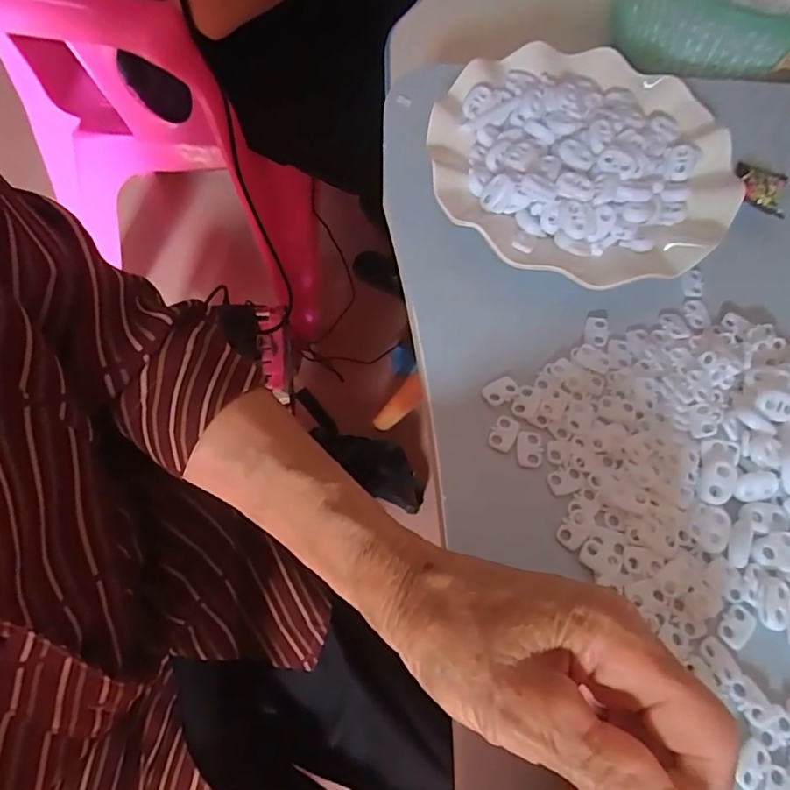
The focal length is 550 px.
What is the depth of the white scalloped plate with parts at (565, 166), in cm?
32.6
